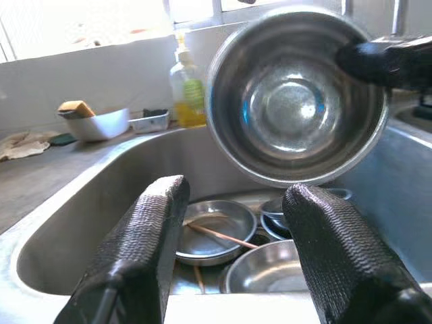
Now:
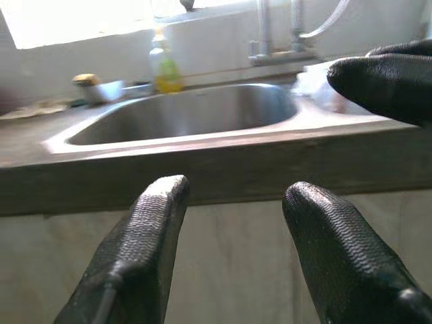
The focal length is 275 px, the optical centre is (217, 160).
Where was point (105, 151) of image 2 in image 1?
out of view
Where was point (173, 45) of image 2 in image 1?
[200, 59]
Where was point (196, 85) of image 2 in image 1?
hidden
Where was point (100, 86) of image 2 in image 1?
[93, 119]
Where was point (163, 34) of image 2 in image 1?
[184, 44]
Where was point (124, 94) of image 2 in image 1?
[129, 128]
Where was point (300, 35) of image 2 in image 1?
hidden
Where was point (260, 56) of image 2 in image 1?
hidden
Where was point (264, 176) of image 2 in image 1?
out of view
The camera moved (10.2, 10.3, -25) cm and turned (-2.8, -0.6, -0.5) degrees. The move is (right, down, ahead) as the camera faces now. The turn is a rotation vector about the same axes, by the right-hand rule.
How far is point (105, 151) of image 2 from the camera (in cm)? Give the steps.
Same point in image 1: out of view, so can't triangulate
Estimated depth ≈ 39.7 cm
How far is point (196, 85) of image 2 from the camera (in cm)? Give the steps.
Same point in image 1: hidden, so can't triangulate
Estimated depth ≈ 87.9 cm
